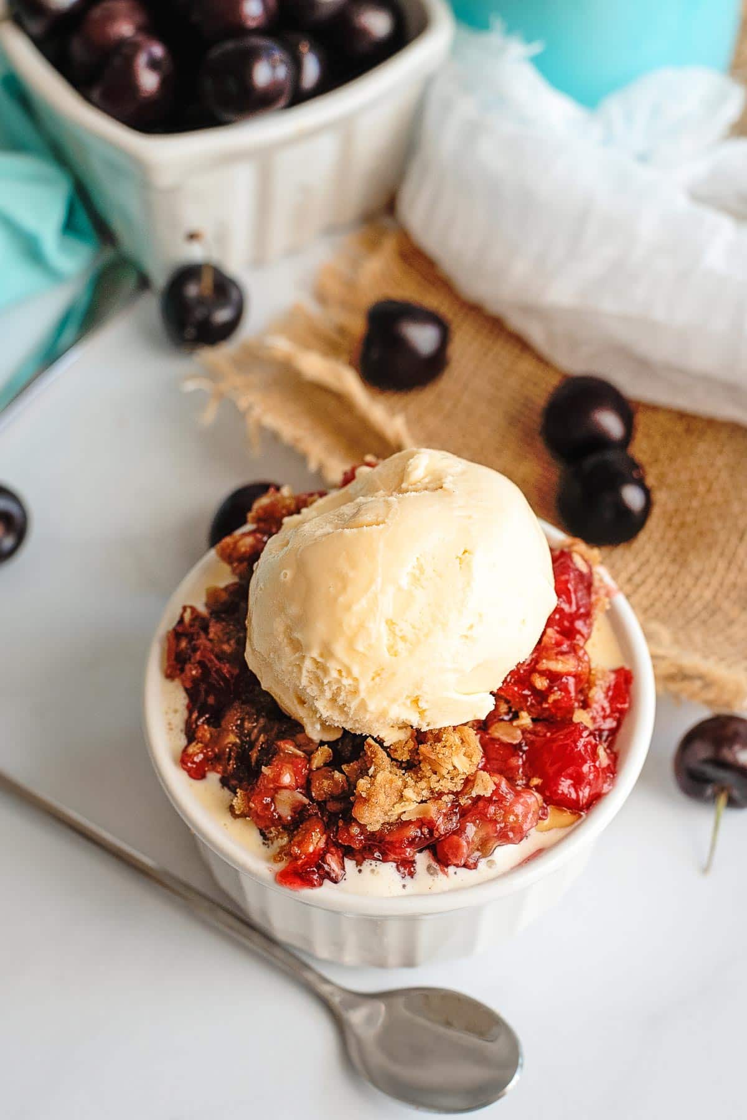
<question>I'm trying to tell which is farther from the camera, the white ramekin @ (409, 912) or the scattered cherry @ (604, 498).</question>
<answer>scattered cherry</answer>
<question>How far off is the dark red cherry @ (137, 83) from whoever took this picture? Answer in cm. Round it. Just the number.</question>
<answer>38</answer>
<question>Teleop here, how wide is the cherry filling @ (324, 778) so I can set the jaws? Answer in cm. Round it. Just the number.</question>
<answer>8</answer>
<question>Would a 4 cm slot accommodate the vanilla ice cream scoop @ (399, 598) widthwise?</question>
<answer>no</answer>
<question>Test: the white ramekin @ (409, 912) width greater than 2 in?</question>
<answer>yes</answer>
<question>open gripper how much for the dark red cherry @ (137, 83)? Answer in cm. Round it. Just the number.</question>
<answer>2</answer>
